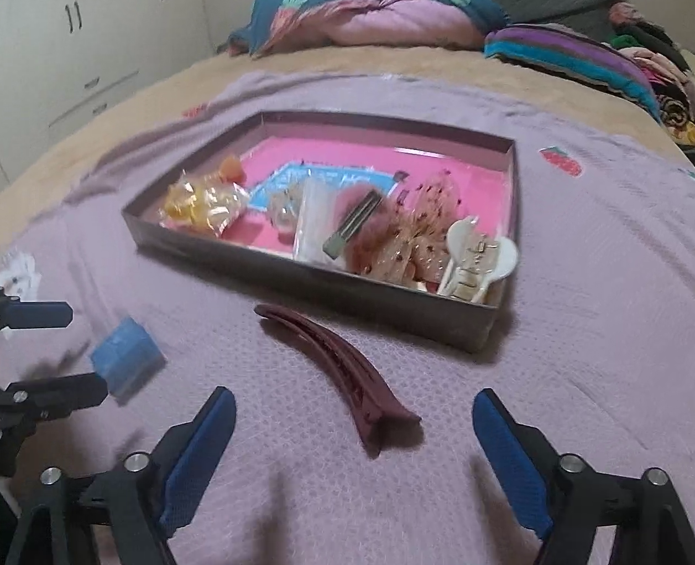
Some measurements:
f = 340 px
Check whether the distance from the camera to the spot at (x=559, y=251) is below 300 millimeters.
Answer:
Yes
The spot at (x=192, y=272): how much farther than the spot at (x=308, y=262) (millimetres)? Answer in a sentence.
Answer:
The spot at (x=192, y=272) is farther from the camera than the spot at (x=308, y=262) by 54 millimeters.
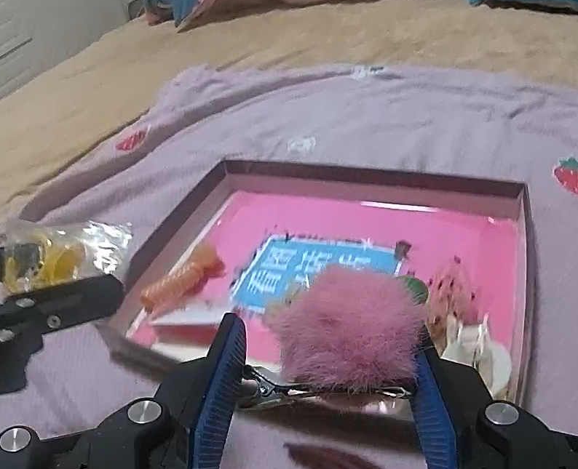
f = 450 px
Check whether the distance from the camera to the spot at (x=237, y=150) is below 300 millimeters.
Answer:
No
The spot at (x=389, y=163): how much farther than the spot at (x=325, y=319) (millimetres)? Answer in a sentence.
Answer:
The spot at (x=389, y=163) is farther from the camera than the spot at (x=325, y=319) by 350 millimeters.
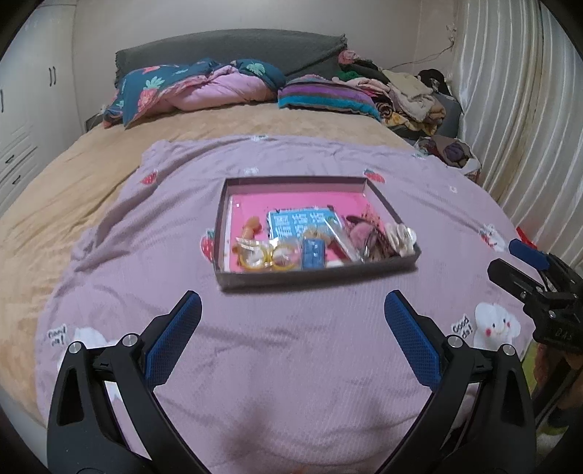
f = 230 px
Check whether the distance from the camera to the spot at (x=385, y=264) is below 200 millimeters.
Answer:
No
The spot at (x=126, y=141): how much farther than the spot at (x=398, y=184) (millimetres)? Answer in a sentence.
Answer:
The spot at (x=126, y=141) is farther from the camera than the spot at (x=398, y=184) by 204 millimeters.
